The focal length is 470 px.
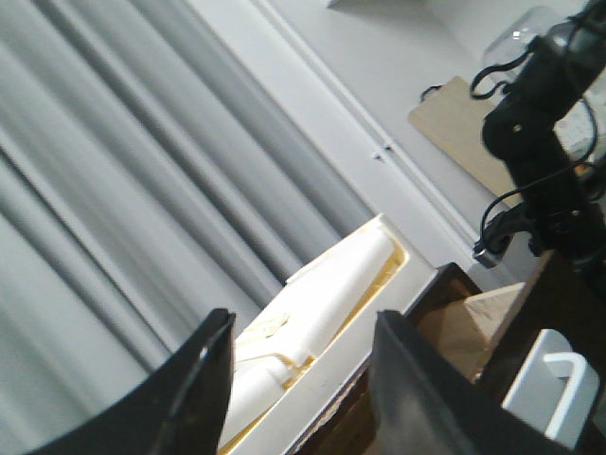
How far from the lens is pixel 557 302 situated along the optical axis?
1.027 ft

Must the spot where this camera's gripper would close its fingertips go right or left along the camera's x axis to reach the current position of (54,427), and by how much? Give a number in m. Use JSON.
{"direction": "left", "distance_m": 0.371}

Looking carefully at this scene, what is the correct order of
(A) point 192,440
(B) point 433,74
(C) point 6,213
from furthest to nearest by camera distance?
(B) point 433,74 > (C) point 6,213 > (A) point 192,440

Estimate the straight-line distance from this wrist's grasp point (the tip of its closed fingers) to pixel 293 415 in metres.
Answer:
0.234

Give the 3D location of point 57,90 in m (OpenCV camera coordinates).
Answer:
(-0.474, -0.227, 0.908)

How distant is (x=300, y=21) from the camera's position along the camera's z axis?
127.5 cm

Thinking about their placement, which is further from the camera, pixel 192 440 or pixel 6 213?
pixel 6 213

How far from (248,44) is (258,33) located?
54 mm

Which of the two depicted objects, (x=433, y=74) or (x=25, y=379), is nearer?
(x=25, y=379)

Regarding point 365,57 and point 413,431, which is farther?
point 365,57

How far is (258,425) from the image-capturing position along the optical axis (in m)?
0.313

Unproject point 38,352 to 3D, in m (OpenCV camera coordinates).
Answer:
(-0.418, 0.226, 0.743)

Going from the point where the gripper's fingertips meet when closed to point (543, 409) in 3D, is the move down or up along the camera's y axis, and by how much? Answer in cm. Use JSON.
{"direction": "down", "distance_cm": 8.1}

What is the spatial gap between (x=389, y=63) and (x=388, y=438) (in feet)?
4.509

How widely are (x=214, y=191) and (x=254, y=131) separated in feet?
0.653

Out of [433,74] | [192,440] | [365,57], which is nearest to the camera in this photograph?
[192,440]

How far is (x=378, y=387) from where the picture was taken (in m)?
0.103

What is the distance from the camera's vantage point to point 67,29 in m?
0.990

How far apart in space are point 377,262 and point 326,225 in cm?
64.4

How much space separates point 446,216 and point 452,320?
2.626ft

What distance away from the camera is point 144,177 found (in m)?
0.914

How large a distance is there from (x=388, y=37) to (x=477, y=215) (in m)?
0.592

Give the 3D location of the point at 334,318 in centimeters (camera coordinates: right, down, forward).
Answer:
(2.5, 8.6, 36.4)

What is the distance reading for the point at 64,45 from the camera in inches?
36.67

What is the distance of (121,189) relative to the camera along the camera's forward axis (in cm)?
86.0

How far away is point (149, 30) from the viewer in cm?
104.7

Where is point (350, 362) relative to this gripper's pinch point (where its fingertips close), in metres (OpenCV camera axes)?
(0.036, 0.083, 0.236)
